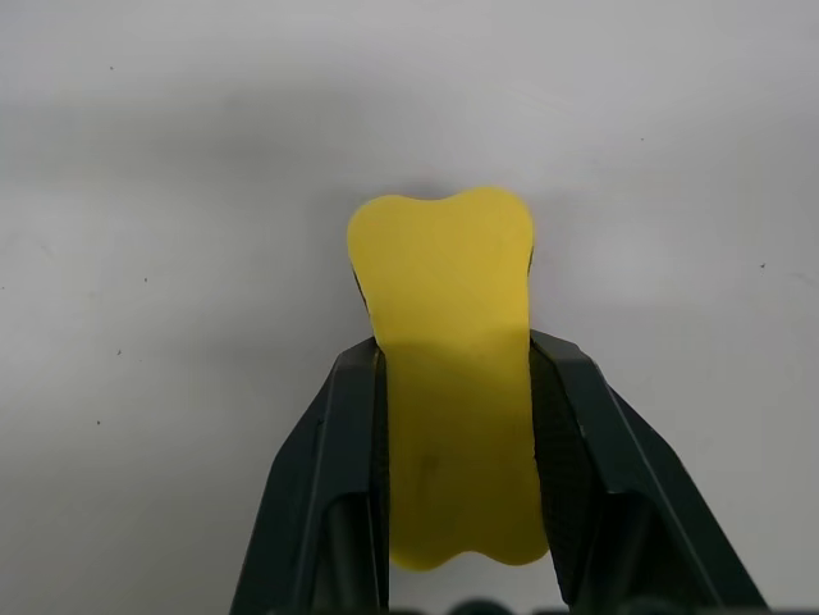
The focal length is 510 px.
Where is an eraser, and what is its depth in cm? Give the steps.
Position in the image: (448, 373)
Endpoints: (438, 200), (458, 554)
Apparent span = sqrt((458 - 438)^2 + (554 - 200)^2) = 355 px
True span ≈ 6.2 cm
Distance from the camera = focal length * true span / apparent span = 510 * 6.2 / 355 = 8.9 cm
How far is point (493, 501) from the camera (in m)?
0.09
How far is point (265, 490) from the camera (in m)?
0.06
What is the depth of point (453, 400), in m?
0.09
